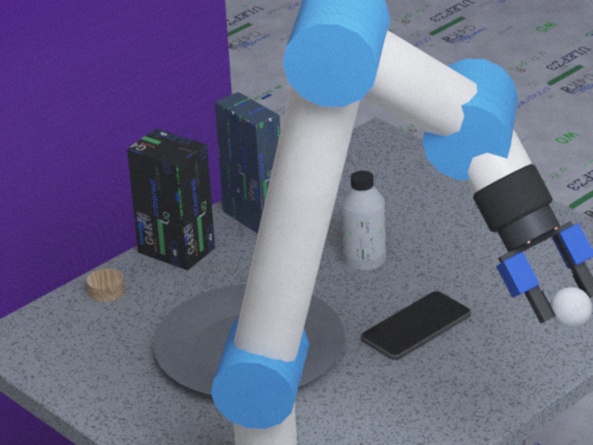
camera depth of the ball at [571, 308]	201 cm
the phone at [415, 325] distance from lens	252 cm
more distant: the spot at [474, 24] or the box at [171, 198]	The spot at [474, 24]
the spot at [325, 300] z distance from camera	259 cm
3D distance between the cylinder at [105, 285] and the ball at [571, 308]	79 cm
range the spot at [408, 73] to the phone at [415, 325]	65 cm
